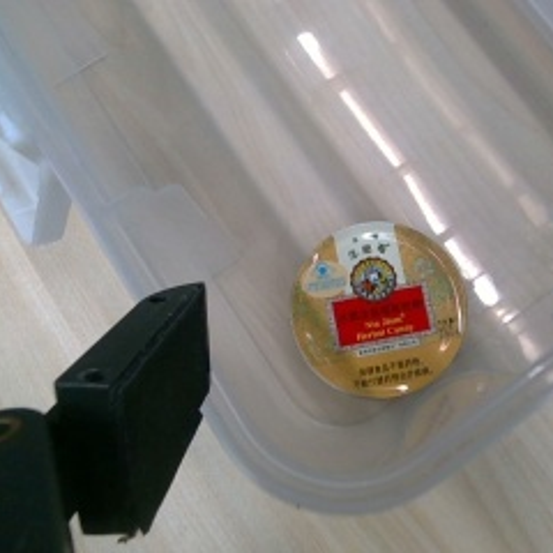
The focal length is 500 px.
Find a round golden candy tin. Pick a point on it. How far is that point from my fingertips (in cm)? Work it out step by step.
Where the fingertips would meet: at (377, 305), depth ≈ 11.2 cm
Round golden candy tin: at (376, 296), depth ≈ 19.9 cm
Ahead = object depth - fingertip depth = 19.9 - 11.2 = 8.7 cm
Right of the fingertips ≈ 0.7 cm
Down from the fingertips ≈ 0.1 cm
Total distance = √(ahead² + right² + down²) = √(8.7² + 0.7² + 0.1²) = 8.7 cm
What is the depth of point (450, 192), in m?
0.236
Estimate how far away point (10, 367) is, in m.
0.218
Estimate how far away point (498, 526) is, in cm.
21.1
